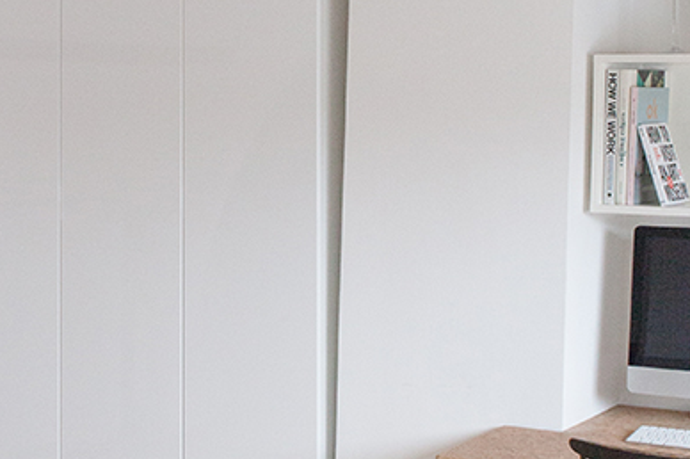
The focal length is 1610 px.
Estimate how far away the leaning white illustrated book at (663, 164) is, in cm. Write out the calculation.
Edges: (649, 122), (675, 204)
Actual size ≈ 19.2 cm
Apparent size = sqrt((675 - 649)^2 + (204 - 122)^2) = 86 px
Depth = focal length * actual size / apparent size = 1610 * 19.2 / 86 = 359.4 cm
